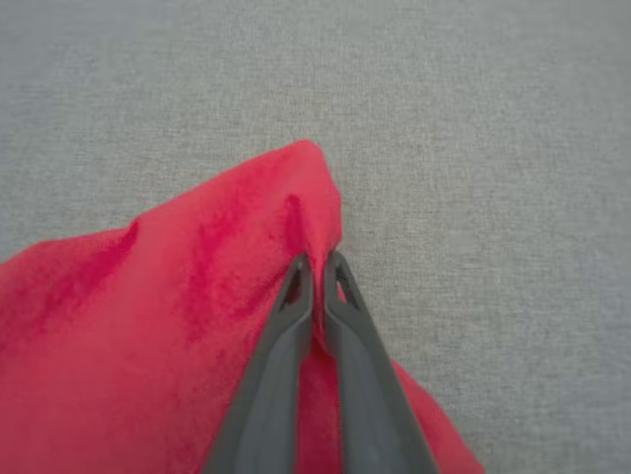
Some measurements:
[request] Compute the depth of point (x=68, y=370) in camera coordinates.
a) 7 cm
b) 11 cm
[reply] b
[request] Compute the depth of point (x=618, y=343) in camera coordinates.
a) 22 cm
b) 14 cm
c) 35 cm
d) 54 cm
[reply] b
[request] Compute the depth of point (x=22, y=30) in camera coordinates.
a) 36 cm
b) 65 cm
c) 117 cm
d) 20 cm
[reply] d
[request] Compute the depth of point (x=152, y=398) in camera coordinates.
a) 7 cm
b) 11 cm
[reply] b
[request] Compute the depth of point (x=116, y=421) in camera coordinates.
a) 11 cm
b) 5 cm
[reply] a
[request] Compute the depth of point (x=598, y=356) in camera coordinates.
a) 64 cm
b) 6 cm
c) 29 cm
d) 14 cm
[reply] d
[request] I'm checking: point (x=436, y=166) further than 8.9 cm from the camera?
a) Yes
b) No
[reply] a
